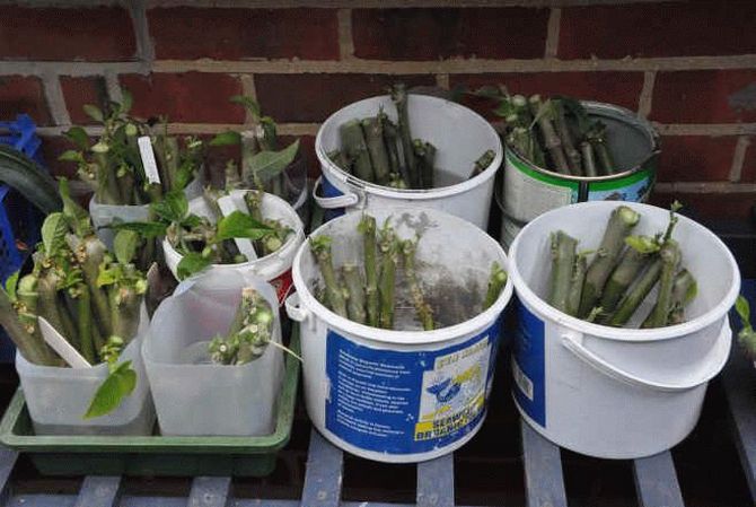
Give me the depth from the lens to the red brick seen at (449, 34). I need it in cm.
151.5 cm
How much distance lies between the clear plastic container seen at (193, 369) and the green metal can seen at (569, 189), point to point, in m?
0.423 m
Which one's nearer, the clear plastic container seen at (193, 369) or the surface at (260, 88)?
The clear plastic container seen at (193, 369)
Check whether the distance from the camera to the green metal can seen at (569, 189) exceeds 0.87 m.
Yes
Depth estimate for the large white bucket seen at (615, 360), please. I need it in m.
1.267 m
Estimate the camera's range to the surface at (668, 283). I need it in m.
1.320 m
